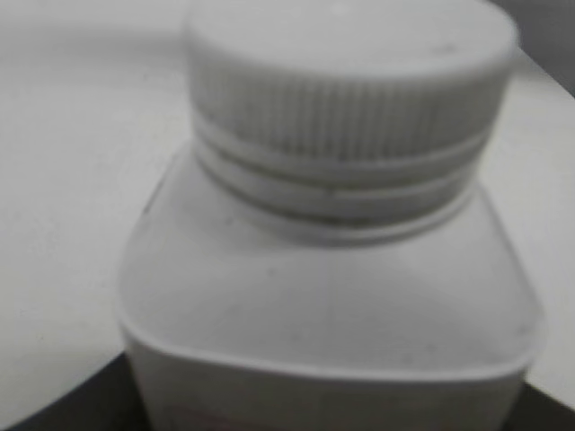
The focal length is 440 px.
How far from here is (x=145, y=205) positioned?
0.216 meters

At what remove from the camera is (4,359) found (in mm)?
150

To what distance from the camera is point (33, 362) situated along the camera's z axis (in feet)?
0.493

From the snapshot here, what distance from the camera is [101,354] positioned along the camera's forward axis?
0.505 feet

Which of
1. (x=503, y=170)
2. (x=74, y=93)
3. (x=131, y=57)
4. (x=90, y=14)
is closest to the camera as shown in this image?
(x=503, y=170)

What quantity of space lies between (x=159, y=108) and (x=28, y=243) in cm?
13.1

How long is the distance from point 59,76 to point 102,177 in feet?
0.453

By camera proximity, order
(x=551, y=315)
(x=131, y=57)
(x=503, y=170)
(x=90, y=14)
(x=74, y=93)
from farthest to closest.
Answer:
1. (x=90, y=14)
2. (x=131, y=57)
3. (x=74, y=93)
4. (x=503, y=170)
5. (x=551, y=315)

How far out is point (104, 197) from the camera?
220mm

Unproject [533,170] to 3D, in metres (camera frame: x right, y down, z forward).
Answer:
(0.139, -0.017, 0.253)

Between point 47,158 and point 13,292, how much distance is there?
3.77 inches

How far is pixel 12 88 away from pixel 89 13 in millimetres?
165

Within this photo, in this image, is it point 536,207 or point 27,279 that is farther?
point 536,207

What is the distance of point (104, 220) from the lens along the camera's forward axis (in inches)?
8.14

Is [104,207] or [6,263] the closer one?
[6,263]

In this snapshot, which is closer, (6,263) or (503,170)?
(6,263)

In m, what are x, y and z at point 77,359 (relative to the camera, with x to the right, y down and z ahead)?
(-0.071, 0.054, 0.152)

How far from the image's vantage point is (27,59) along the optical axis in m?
0.343

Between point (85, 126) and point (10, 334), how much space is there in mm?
149

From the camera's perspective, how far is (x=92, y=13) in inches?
17.05

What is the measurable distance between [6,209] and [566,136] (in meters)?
0.323

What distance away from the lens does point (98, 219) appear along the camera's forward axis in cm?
20.7

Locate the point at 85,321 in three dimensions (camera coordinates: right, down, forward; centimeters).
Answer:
(-7.4, 4.4, 16.4)
